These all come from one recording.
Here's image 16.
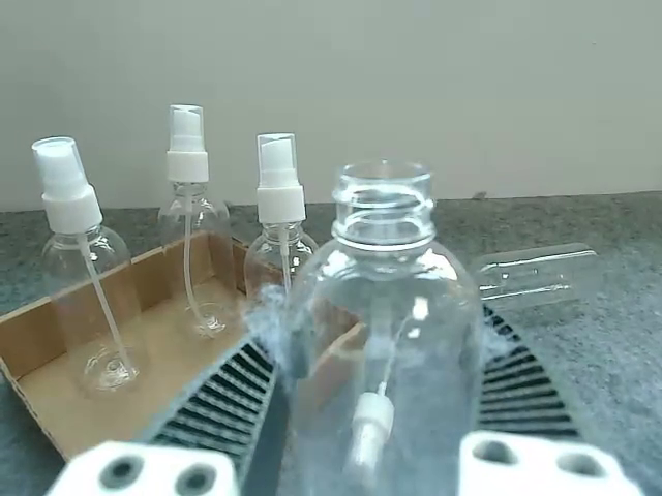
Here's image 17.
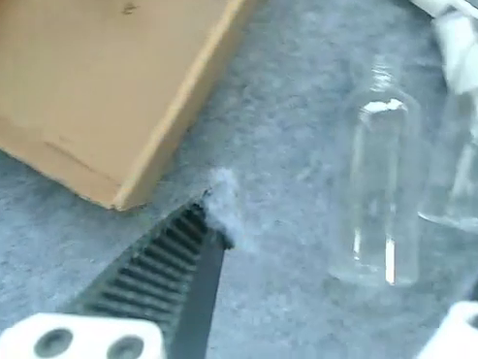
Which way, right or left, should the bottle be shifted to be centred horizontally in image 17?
left
